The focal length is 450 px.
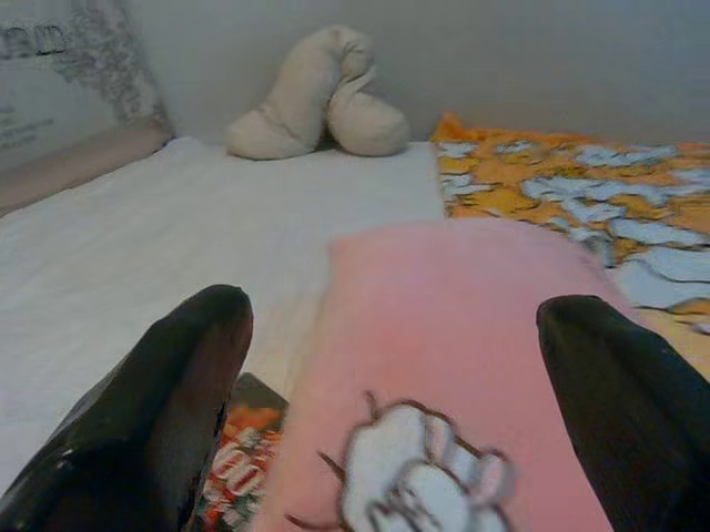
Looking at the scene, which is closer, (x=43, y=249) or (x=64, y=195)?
(x=43, y=249)

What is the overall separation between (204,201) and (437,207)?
419 millimetres

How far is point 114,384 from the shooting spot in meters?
0.063

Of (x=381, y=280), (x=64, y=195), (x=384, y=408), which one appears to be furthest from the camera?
(x=64, y=195)

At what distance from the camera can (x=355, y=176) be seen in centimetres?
91.8

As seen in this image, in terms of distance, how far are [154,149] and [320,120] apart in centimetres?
44.2

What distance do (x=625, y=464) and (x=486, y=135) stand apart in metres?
1.168

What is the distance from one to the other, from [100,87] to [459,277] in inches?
41.58

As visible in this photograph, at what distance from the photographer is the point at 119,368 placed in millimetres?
68

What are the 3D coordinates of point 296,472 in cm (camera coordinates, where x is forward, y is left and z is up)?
(19.8, 2.8, -9.1)

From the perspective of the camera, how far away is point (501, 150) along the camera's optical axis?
3.398ft

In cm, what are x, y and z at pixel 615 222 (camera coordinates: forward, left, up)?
(67.8, -38.4, 6.7)

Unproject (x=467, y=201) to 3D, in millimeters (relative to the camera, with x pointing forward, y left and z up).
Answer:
(767, -182, 111)

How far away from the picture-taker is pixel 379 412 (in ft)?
0.705

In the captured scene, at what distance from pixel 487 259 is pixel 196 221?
56.4cm

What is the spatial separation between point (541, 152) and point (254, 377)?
2.874 ft

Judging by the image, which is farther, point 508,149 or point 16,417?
point 508,149

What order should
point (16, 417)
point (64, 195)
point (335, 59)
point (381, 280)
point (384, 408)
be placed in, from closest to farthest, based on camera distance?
point (384, 408) → point (381, 280) → point (16, 417) → point (64, 195) → point (335, 59)

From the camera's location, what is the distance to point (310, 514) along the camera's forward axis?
182mm

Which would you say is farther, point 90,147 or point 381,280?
point 90,147

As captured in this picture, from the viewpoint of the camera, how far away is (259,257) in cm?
62.6

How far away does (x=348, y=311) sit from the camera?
11.40 inches

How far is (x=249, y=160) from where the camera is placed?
1.042m
